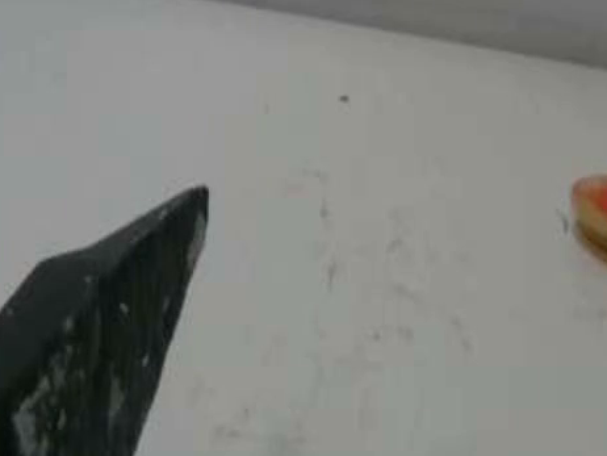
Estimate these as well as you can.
The depth of the spot at (x=497, y=398) is 7.7 in.
From the lens, the spot at (x=104, y=154) is about 12.8 in away.
From the lens, the spot at (x=465, y=49) is about 22.5 in away.
Of the spot at (x=51, y=74) and the spot at (x=214, y=301), the one farther from the camera is the spot at (x=51, y=74).
The spot at (x=294, y=359) has a depth from the camera of 8.1 in.
As far as I can tell, the spot at (x=220, y=205) is 11.4 in from the camera.
